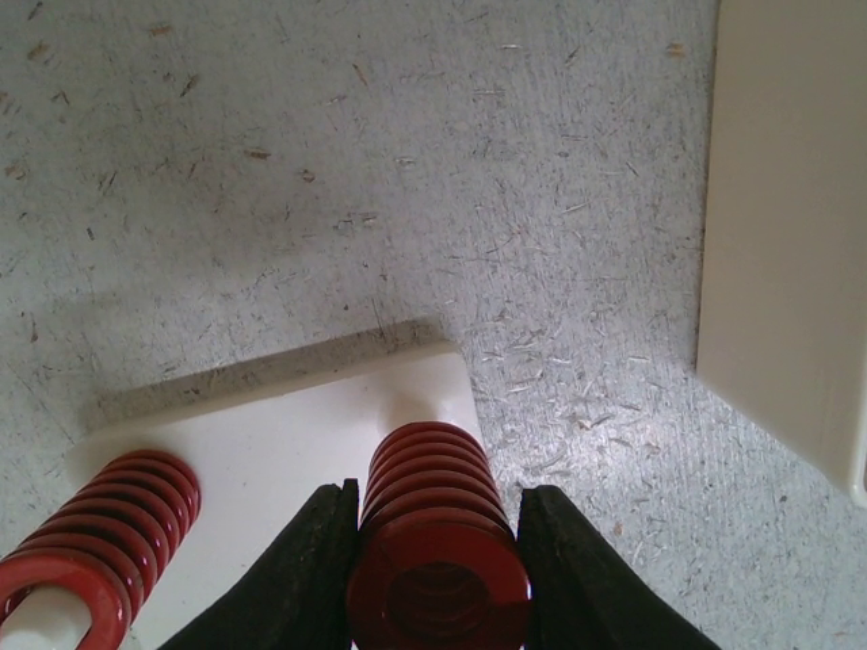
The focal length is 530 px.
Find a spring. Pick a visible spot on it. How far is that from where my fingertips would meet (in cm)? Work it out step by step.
Where the fingertips would meet: at (445, 517), depth ≈ 9.5 cm
Spring: at (106, 547), depth ≈ 11.2 cm
Forward = object depth - fingertip depth = 11.2 - 9.5 = 1.7 cm
Right of the fingertips ≈ -7.3 cm
Down from the fingertips ≈ 1.3 cm
Straight-line distance = sqrt(forward^2 + right^2 + down^2) = sqrt(1.7^2 + (-7.3)^2 + 1.3^2) = 7.6 cm
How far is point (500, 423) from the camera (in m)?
0.182
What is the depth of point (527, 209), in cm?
16.9
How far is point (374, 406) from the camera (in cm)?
16.2
